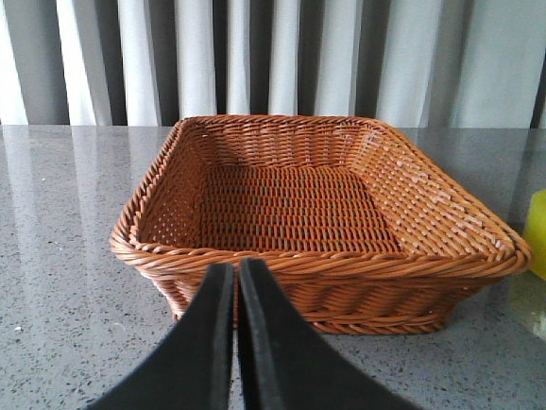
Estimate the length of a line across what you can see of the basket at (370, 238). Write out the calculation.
Physical span ≈ 24.1 cm
Edges: (119, 220), (511, 229)
Span in pixels = √((511 − 119)² + (229 − 220)²) = 392 px
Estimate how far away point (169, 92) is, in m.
0.797
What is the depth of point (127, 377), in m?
0.067
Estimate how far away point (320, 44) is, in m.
0.755
